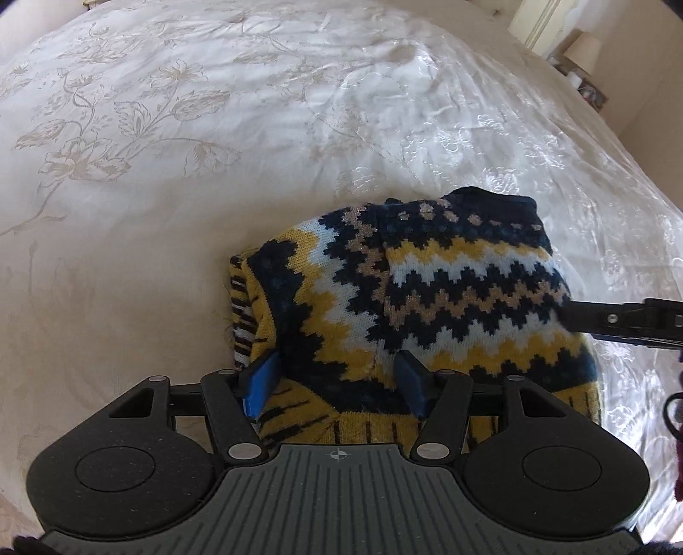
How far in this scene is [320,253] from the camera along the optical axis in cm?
16.3

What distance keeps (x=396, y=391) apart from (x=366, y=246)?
0.077 metres

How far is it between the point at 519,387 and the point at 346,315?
0.289ft

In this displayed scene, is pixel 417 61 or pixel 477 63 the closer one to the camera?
pixel 417 61

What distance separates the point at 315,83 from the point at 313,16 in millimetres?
336

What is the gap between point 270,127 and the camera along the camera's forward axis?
239 mm

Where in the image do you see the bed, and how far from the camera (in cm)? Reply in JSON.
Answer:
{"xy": [170, 127], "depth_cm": 21.3}

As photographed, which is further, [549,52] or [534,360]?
[549,52]

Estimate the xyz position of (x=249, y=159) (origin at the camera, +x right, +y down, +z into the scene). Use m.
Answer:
(-0.065, -0.092, 0.215)

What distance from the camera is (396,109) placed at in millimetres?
310

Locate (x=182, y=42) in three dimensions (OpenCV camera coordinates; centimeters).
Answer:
(-20.8, -32.5, 29.4)

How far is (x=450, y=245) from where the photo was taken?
0.597 feet

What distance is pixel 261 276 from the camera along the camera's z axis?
15.3 cm

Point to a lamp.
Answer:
(587, 49)

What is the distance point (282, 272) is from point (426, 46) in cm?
66.8

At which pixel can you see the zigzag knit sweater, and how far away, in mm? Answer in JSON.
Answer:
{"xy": [427, 299], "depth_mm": 162}

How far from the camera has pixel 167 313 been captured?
0.478ft

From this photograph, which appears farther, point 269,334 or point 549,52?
point 549,52

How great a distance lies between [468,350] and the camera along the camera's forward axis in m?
0.153

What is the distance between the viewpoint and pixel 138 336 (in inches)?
5.31
